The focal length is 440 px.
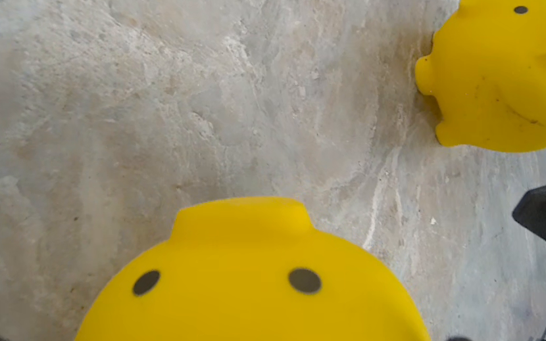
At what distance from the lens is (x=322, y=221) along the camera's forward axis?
0.249 meters

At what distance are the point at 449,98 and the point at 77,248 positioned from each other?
0.280 metres

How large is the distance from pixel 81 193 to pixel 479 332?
371 mm

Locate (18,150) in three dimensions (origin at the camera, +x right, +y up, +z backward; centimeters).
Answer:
(-8.0, 0.6, -13.2)

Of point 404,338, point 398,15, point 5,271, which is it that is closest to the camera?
point 404,338

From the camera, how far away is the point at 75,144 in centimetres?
14.6

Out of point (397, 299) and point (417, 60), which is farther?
point (417, 60)

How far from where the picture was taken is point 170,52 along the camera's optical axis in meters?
0.175

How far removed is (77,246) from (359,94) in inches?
7.68

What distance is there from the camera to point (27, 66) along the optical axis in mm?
133

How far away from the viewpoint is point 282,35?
229mm

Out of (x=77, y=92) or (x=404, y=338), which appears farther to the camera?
(x=77, y=92)

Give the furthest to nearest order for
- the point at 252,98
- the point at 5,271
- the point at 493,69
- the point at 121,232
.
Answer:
1. the point at 493,69
2. the point at 252,98
3. the point at 121,232
4. the point at 5,271

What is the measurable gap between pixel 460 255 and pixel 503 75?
0.501 feet

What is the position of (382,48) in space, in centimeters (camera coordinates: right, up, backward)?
(7.5, 8.1, -30.9)

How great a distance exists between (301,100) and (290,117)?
1.4cm

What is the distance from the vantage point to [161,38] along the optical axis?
0.563 ft

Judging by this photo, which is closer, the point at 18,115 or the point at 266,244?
the point at 266,244

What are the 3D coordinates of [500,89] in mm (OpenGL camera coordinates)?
(148, 52, -302)

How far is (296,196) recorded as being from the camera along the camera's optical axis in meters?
0.233

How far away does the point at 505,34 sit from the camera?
0.959ft

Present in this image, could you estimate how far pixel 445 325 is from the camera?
360mm
